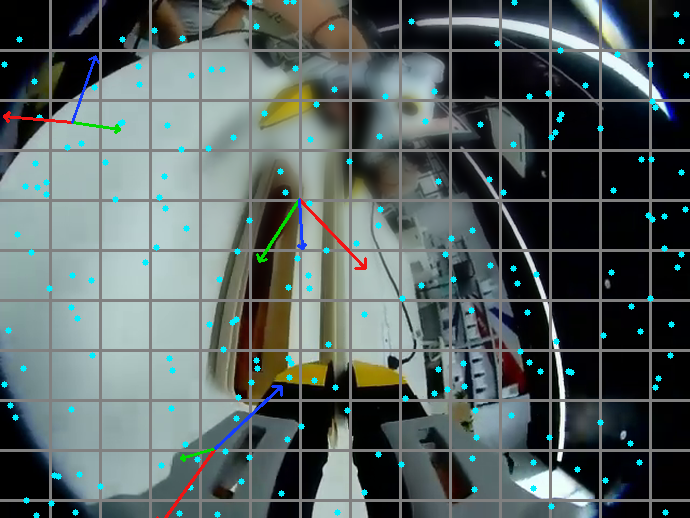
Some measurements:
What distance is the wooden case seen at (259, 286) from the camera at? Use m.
0.171 meters
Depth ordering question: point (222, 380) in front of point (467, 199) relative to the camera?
yes
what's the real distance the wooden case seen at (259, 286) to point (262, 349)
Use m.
0.049 meters
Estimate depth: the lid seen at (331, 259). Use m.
0.127 meters
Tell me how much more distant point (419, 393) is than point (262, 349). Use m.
0.525 meters
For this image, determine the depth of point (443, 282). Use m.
3.664 meters
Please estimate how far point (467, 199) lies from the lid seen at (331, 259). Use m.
6.544 meters
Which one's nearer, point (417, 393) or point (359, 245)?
point (359, 245)
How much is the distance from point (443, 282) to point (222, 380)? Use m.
4.014 meters
